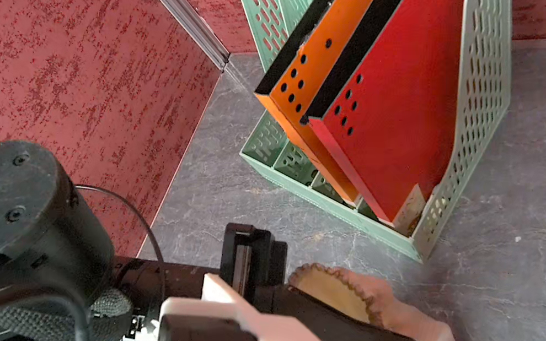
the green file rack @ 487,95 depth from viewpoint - 18.2 inches
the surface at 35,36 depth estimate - 25.4 inches
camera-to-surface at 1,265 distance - 5.3 inches
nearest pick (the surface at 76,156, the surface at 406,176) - the surface at 406,176
